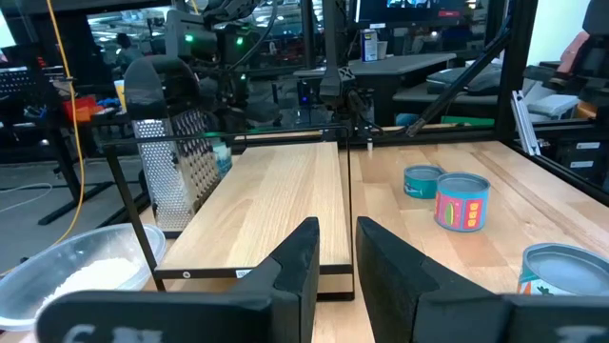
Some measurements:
Where does the teal can at pixel 422,175 sit, left or right, with respect to the gripper? right
Going 30 cm along the direction the fingers point: short of the teal can at pixel 422,175 still? Yes
